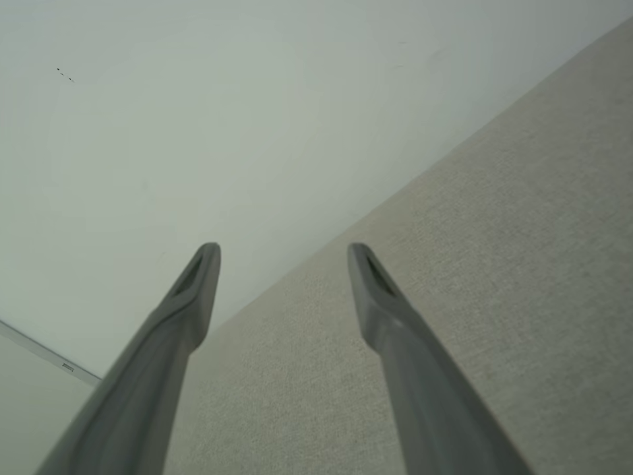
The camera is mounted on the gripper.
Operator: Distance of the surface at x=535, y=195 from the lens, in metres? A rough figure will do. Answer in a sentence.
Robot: In this image, the depth of the surface at x=535, y=195 is roughly 0.27 metres.
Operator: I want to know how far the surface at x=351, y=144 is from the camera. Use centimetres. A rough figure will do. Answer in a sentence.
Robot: The camera sees the surface at x=351, y=144 at a depth of 57 centimetres.
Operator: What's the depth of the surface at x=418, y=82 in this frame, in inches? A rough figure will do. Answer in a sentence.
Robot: The distance between the lens and the surface at x=418, y=82 is 21 inches.
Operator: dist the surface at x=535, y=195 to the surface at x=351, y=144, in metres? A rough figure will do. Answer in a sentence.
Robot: Measured point to point, the surface at x=535, y=195 and the surface at x=351, y=144 are 0.35 metres apart.
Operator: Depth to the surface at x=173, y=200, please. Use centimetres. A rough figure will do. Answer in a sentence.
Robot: The depth of the surface at x=173, y=200 is 64 centimetres.
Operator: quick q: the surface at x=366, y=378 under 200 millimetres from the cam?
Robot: Nope
